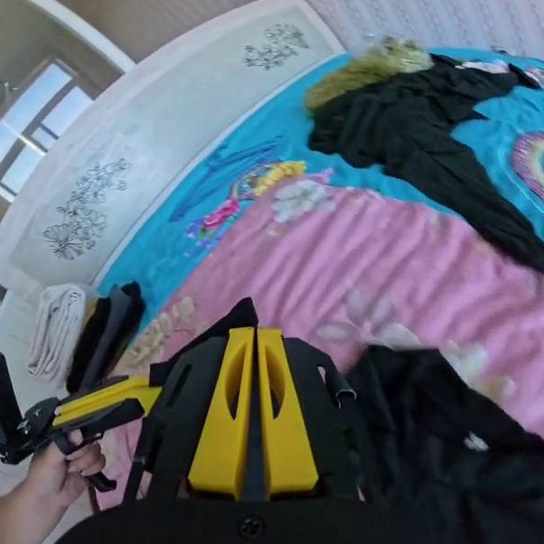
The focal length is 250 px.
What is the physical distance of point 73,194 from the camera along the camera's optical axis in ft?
2.54

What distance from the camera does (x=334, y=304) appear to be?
323 millimetres

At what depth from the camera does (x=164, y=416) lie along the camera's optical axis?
65 millimetres

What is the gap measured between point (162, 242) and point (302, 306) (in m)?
0.62

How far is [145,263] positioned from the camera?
0.77m

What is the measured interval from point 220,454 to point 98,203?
1061mm

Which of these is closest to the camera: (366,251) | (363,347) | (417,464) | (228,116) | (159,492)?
(159,492)

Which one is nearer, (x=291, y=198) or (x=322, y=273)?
(x=322, y=273)

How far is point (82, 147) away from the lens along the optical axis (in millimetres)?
751

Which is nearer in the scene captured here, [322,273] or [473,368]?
[473,368]

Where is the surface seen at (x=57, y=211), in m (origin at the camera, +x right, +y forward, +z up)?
(-0.793, 0.755, 0.275)

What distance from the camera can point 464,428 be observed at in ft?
0.54

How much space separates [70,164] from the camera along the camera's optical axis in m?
0.74

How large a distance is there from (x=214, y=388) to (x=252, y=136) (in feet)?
3.31

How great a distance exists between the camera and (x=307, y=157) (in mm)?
625

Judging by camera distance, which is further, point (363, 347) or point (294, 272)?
point (294, 272)

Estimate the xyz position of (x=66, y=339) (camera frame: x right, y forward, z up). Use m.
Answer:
(-0.540, 0.516, -0.149)

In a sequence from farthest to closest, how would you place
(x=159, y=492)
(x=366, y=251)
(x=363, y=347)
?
(x=366, y=251) → (x=363, y=347) → (x=159, y=492)

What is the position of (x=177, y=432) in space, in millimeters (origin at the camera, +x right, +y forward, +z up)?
(-27, 60, -45)

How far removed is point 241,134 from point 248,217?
602 mm

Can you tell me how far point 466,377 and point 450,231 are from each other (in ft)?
0.65

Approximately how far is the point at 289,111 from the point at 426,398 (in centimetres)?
100.6

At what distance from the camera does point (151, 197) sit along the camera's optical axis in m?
0.94
